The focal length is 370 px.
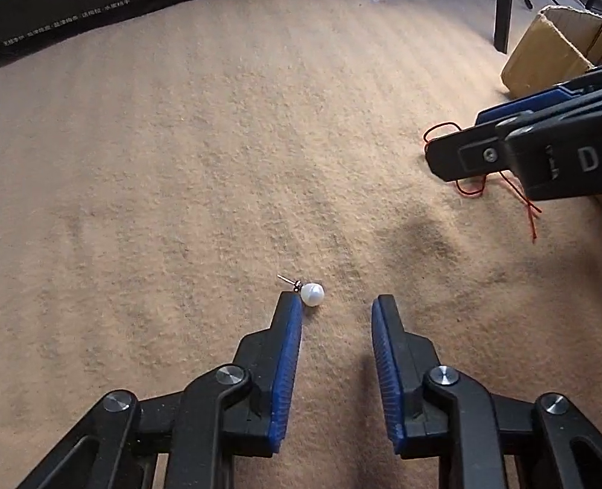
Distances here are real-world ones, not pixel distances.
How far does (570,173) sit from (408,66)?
0.18m

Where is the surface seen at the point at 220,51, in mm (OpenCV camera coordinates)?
(-53, -119, 207)

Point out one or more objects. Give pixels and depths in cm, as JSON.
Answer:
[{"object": "pearl earring", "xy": [312, 293], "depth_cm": 13.7}, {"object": "tan blanket", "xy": [151, 168], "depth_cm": 16.3}]

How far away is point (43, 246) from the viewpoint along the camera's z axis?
14.0 cm

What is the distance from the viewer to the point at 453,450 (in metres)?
0.06

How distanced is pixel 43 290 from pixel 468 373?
17.9cm

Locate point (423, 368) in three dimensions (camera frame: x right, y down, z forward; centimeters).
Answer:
(2.9, 3.1, 8.4)

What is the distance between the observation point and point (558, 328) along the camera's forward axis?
0.454ft

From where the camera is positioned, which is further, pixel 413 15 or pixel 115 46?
pixel 413 15

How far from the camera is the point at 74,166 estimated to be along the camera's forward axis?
16.1 cm

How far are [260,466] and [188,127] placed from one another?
156 millimetres

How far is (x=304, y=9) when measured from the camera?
0.779 feet

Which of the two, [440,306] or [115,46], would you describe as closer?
[440,306]

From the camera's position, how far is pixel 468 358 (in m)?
0.13

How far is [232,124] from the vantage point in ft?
0.58

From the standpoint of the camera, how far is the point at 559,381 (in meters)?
0.13

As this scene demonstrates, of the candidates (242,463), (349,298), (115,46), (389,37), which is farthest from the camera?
(389,37)
